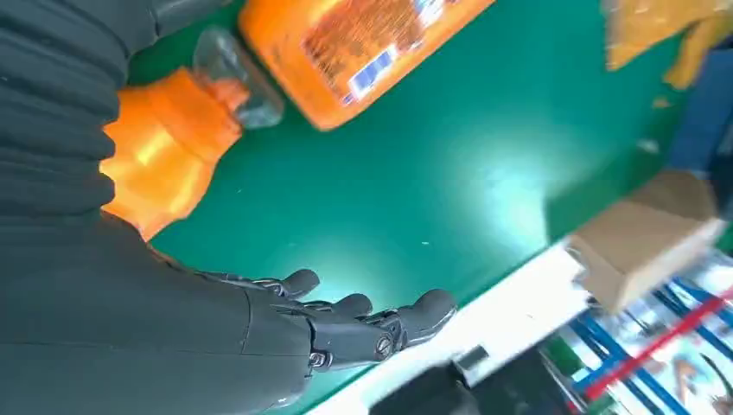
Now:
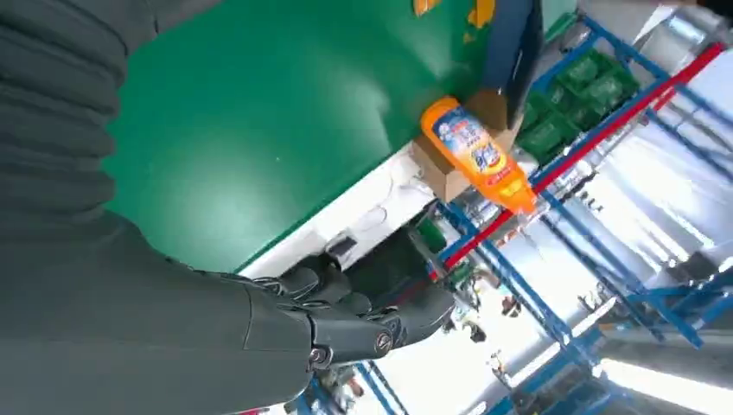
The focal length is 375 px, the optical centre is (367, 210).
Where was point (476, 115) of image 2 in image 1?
[660, 204]
